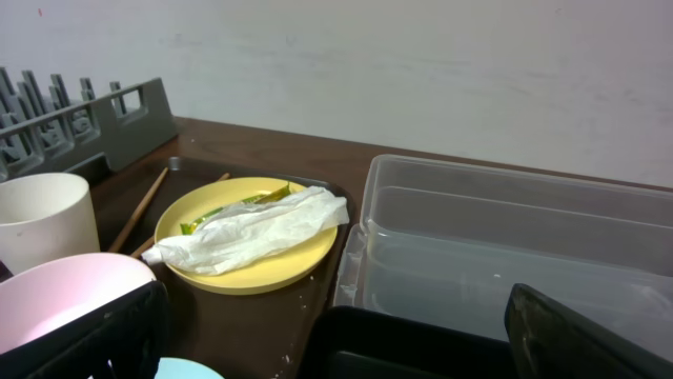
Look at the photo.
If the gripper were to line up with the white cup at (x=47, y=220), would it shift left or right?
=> left
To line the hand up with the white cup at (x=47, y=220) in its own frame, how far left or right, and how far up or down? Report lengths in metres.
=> 0.216 m to the left; 0.057 m down
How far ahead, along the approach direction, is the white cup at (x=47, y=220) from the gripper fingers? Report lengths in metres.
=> 0.148 m
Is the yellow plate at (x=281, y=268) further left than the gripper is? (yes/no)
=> yes
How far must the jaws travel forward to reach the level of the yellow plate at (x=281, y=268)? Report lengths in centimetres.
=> 19.4 cm
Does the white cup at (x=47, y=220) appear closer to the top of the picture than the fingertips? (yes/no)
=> yes
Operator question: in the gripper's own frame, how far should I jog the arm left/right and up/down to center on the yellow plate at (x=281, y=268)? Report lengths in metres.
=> 0.051 m to the left; 0.135 m down
